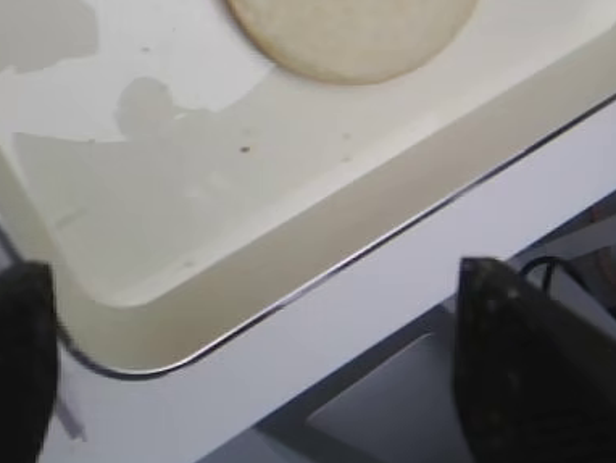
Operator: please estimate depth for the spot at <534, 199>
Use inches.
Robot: 12.6 inches
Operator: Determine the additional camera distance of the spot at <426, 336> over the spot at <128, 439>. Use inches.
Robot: 11.1 inches
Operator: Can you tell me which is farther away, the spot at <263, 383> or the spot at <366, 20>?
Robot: the spot at <263, 383>
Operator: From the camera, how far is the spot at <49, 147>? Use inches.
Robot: 8.5 inches
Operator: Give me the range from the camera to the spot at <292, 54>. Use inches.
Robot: 9.1 inches
